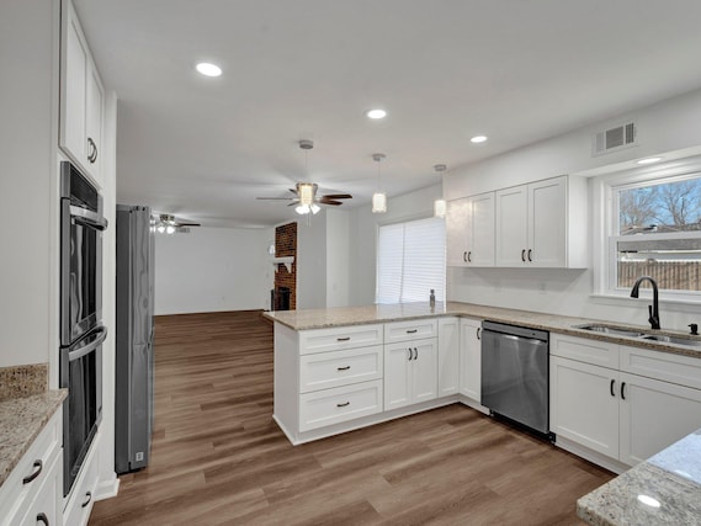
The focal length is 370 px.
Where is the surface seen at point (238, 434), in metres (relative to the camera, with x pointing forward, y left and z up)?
(3.06, 0.93, -1.42)

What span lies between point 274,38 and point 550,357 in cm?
286

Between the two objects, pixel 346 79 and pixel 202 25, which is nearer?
pixel 202 25

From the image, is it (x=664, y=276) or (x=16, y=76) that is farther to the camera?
(x=664, y=276)

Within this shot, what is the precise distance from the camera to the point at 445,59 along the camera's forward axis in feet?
6.71

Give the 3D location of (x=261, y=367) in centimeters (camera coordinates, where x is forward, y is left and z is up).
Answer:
(500, 120, -142)

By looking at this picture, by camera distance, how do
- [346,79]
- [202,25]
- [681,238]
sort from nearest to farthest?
1. [202,25]
2. [346,79]
3. [681,238]

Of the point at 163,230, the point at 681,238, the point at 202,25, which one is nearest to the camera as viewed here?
the point at 202,25

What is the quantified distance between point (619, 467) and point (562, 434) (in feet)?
1.21

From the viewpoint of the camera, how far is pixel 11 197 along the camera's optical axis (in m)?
1.40

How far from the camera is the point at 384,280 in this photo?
6.32m

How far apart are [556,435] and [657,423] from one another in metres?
0.75

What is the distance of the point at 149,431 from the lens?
8.48ft

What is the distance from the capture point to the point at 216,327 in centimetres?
816

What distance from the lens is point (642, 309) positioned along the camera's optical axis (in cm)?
286

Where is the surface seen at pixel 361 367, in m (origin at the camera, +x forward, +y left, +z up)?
(3.13, -0.09, -0.89)

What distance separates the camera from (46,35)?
145cm

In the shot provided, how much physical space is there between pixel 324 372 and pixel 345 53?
224 centimetres

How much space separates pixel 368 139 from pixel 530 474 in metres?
2.88

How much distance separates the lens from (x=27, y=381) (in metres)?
1.42

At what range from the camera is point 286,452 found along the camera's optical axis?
2.77m

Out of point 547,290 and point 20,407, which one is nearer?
point 20,407

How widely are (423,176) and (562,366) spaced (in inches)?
109
